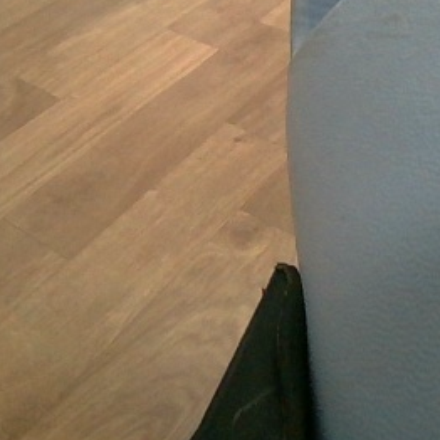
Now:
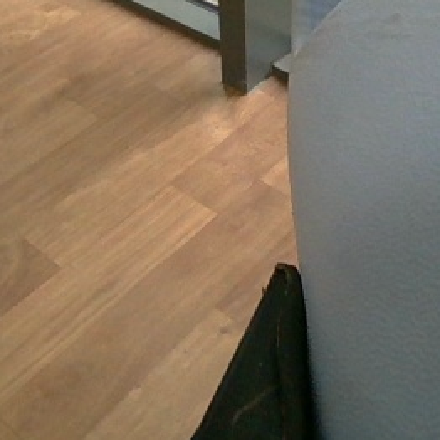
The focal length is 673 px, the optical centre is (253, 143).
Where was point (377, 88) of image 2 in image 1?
moved
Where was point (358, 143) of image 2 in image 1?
moved
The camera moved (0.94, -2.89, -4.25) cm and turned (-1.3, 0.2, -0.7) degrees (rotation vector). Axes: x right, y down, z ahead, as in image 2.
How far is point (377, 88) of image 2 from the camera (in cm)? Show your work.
Same point in image 1: it moved, so can't triangulate
Depth by eye ≈ 7.8 cm
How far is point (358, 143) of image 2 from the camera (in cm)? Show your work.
Same point in image 1: it moved, so can't triangulate
Depth by eye ≈ 7.9 cm
